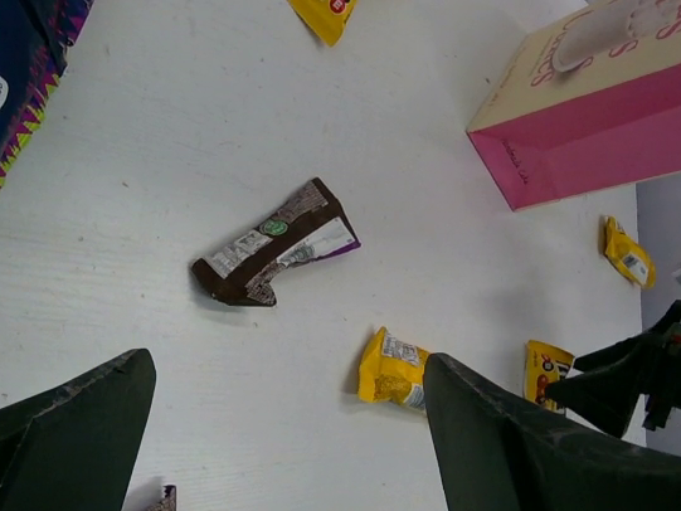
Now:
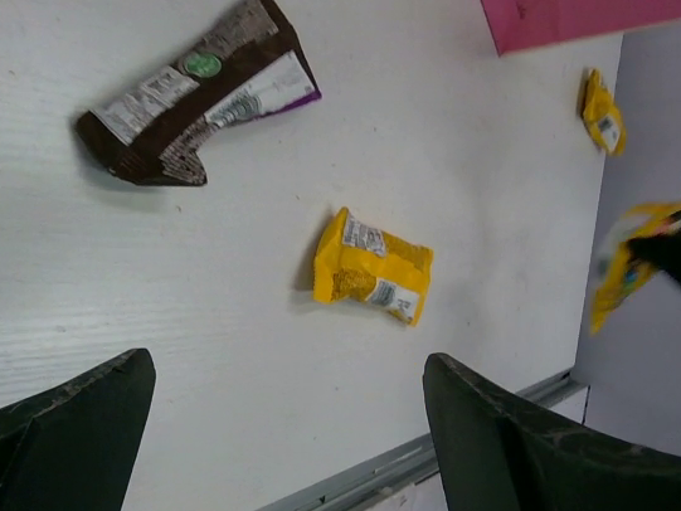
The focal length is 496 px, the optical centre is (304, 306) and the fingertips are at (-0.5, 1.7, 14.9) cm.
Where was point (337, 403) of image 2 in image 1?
[385, 499]
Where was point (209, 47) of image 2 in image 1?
[280, 216]
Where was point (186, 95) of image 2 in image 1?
[263, 246]
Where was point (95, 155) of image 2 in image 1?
[203, 286]
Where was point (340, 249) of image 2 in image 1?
[380, 359]
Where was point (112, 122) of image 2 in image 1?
[216, 264]
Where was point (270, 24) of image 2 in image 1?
[322, 200]
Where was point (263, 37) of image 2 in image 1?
[317, 208]
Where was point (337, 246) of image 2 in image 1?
[378, 356]
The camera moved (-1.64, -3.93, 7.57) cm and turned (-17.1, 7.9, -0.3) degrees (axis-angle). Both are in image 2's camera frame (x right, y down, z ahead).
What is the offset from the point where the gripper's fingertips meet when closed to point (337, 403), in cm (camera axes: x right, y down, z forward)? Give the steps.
Match in image 1: (385, 499)
Lens distortion: small
Corrected for the turn = (385, 499) rotated by (17.1, -7.9, 0.3) degrees = (312, 341)
Shift in y = 341 - 403 = -62 px
Pixels from centre = 341 - 306 = 35 px
Depth = (focal length * move down - pixels from centre * move ahead) / shift = (496 * (-3.93) - 35 * 7.57) / (-62) = (-1949.28 - 264.95) / (-62) = -2214.23 / (-62) = 35.7 cm
Right of the camera = (x - centre x) * depth / focal length = (337 - 304) * 35.7 / 496 = 2.4 cm
Down from the camera = (y - centre y) * depth / focal length = (403 - 306) * 35.7 / 496 = 7.0 cm
Offset = (right, down, depth) - fingertips = (2.4, 7.0, 35.7) - (-0.5, 1.7, 14.9) = (2.9, 5.3, 20.8) cm
Between the fingers? no
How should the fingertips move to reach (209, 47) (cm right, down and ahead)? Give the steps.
Match in image 1: (280, 216)
Lens distortion: small
Corrected for the turn = (280, 216) rotated by (17.1, -7.9, 0.3) degrees = (204, 45)
Shift in x = 204 - 209 = -5 px, too small to triangulate
Depth: about 23.2 cm
Right of the camera: about -4.5 cm
Down from the camera: about -12.3 cm
Offset = (right, down, depth) - fingertips = (-4.5, -12.3, 23.2) - (-0.5, 1.7, 14.9) = (-4.0, -14.0, 8.3) cm
Between the fingers? no
